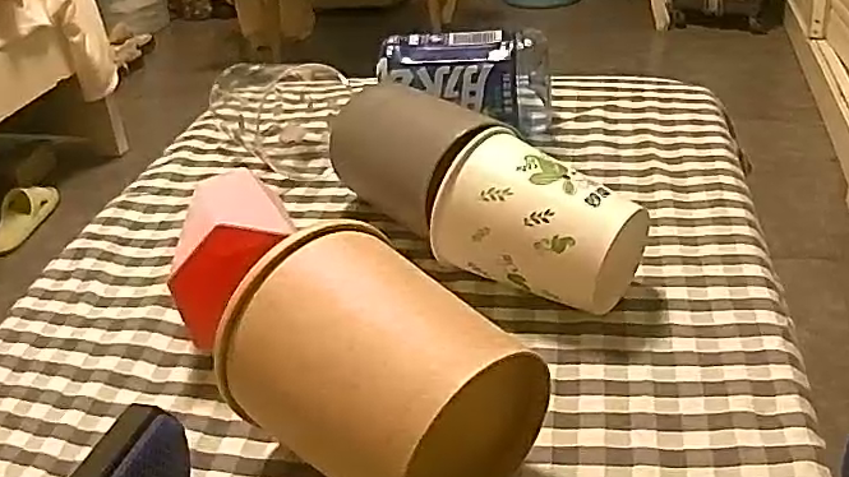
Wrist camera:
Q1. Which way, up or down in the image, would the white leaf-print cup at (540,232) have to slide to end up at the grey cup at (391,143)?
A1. up

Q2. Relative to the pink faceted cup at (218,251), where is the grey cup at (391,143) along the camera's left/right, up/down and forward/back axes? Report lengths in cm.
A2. right 5.9, up 4.8, forward 8.6

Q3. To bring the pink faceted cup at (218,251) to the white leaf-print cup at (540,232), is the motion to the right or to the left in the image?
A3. right

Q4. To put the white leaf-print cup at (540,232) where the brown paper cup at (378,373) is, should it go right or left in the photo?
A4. left

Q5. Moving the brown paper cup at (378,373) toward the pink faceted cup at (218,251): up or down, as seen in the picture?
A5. up

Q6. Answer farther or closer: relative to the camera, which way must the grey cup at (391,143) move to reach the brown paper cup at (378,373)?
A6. closer

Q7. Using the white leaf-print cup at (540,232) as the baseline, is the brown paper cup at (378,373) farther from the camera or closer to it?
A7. closer

